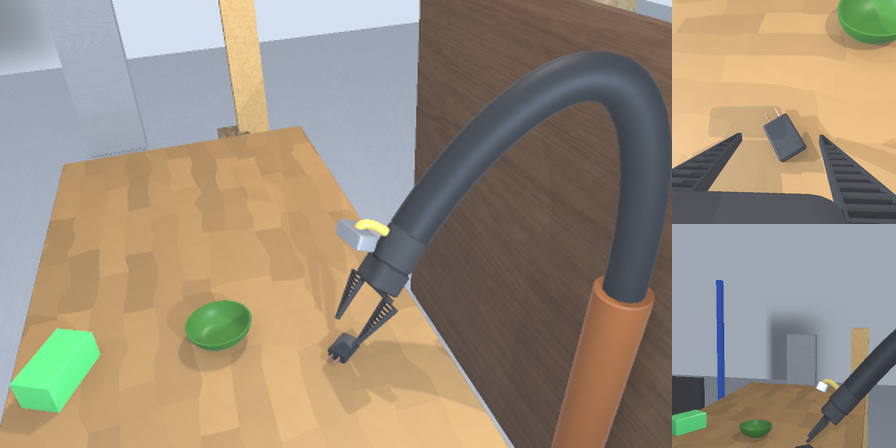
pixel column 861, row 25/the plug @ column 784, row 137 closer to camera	plug @ column 784, row 137
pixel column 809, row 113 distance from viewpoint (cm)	17.4
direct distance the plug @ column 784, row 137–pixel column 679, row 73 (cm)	21.5
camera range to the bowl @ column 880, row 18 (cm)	20.3
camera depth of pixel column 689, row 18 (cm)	31.6
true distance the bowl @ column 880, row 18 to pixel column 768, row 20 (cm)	17.8
